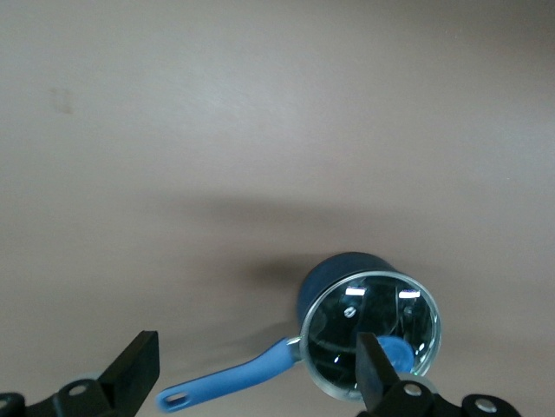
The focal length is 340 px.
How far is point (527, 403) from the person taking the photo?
53.9cm

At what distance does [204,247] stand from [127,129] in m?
0.18

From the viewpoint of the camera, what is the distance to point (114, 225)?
438 mm

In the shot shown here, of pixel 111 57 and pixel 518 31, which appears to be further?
pixel 518 31

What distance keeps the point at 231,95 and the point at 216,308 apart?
286mm

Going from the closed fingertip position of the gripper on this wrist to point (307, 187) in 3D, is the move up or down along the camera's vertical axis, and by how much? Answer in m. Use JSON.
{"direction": "up", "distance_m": 0.096}

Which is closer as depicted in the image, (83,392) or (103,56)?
(83,392)

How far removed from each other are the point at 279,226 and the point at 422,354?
243 mm

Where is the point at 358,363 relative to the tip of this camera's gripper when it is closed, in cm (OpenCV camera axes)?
(4.5, 0.5, -1.6)

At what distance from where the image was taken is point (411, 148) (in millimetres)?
451

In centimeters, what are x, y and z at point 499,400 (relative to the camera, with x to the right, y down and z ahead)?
(6.3, 5.4, 9.6)

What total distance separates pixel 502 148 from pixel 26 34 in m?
0.62

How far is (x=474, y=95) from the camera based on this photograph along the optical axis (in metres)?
0.44

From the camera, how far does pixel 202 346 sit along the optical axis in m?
0.48

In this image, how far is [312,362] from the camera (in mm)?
411

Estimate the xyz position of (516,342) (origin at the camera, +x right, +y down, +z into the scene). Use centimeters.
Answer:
(36.8, 20.3, 51.8)

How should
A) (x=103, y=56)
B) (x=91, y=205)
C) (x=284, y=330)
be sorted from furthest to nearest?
(x=284, y=330) → (x=91, y=205) → (x=103, y=56)

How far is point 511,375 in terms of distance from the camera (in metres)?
0.53

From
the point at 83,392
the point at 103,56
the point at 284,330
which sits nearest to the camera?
the point at 83,392

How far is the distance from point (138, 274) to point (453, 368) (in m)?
0.49

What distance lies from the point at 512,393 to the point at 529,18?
55.0 cm

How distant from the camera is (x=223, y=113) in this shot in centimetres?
42.3

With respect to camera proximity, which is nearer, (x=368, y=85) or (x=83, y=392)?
(x=83, y=392)

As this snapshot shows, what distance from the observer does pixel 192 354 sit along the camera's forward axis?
0.48 meters

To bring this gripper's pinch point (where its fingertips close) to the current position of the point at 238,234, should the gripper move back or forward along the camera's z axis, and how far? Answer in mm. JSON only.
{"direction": "forward", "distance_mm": 289}

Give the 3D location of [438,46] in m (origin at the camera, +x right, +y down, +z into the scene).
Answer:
(0.203, -0.213, 0.429)

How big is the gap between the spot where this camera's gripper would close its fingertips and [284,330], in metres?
0.34
